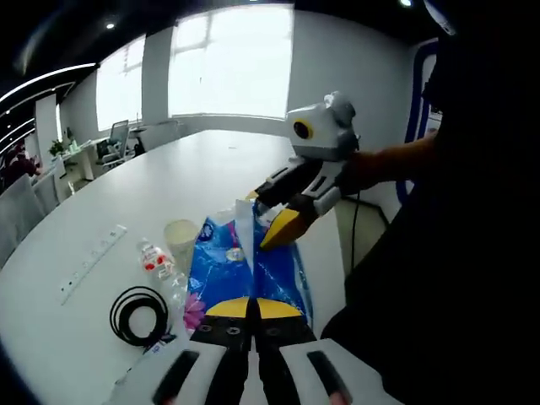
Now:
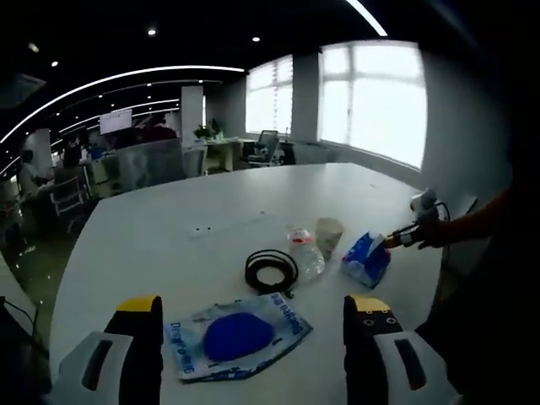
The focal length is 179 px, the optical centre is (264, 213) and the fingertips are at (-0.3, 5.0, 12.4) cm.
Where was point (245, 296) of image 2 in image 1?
[133, 359]
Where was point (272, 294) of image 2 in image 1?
[153, 347]
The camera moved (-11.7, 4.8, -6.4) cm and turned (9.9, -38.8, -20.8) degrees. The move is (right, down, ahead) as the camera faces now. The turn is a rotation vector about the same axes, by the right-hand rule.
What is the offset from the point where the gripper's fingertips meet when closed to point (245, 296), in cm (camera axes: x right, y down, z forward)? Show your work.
Same point in image 1: (133, 359)
Lens distortion: too large to triangulate
Depth ≈ 32.2 cm
Right of the camera ≈ -3.8 cm
Down from the camera ≈ 16.4 cm
Offset = (right, down, depth) − fingertips = (-3.8, 16.4, 32.2) − (-0.3, 5.0, 12.4) = (-3.5, 11.4, 19.8) cm
Is that point where the fingertips would close? no
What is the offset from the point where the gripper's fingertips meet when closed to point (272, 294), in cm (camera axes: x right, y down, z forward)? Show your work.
Same point in image 1: (153, 347)
Lens distortion: too large to triangulate
Depth ≈ 31.1 cm
Right of the camera ≈ 1.4 cm
Down from the camera ≈ 15.2 cm
Offset = (right, down, depth) − fingertips = (1.4, 15.2, 31.1) − (-0.3, 5.0, 12.4) = (1.7, 10.2, 18.7) cm
Is that point where the fingertips would close? no
